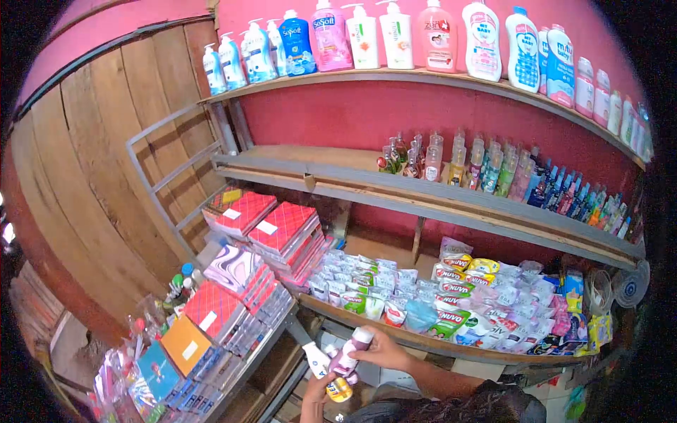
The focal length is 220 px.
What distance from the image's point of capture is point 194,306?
2.000 feet

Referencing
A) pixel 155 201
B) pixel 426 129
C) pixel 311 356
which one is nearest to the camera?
pixel 311 356

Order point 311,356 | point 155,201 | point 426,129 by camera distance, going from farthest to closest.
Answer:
point 155,201
point 426,129
point 311,356

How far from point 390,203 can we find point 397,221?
373 mm

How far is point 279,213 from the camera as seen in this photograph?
915 mm

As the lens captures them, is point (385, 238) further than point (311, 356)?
Yes

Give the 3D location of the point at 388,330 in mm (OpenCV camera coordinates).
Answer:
(228, 461, 722)

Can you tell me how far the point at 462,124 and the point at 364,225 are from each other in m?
0.644

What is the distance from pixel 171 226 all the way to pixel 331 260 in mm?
796

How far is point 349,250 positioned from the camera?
109.1cm

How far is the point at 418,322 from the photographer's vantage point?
614 millimetres

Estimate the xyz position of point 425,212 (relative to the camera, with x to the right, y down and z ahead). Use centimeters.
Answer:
(26.3, 0.2, 55.5)

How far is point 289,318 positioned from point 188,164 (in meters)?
0.884

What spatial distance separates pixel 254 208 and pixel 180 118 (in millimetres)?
625

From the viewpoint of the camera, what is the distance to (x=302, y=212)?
886 mm

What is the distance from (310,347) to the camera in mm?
437

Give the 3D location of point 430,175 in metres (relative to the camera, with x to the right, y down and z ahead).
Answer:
(0.289, -0.102, 0.566)

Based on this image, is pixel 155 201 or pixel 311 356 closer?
pixel 311 356

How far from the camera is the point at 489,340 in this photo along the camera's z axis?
1.611 feet

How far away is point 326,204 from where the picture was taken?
1078 millimetres

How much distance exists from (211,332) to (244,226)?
0.428 m

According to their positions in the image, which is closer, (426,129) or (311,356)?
(311,356)

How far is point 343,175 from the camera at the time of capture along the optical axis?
64.5cm
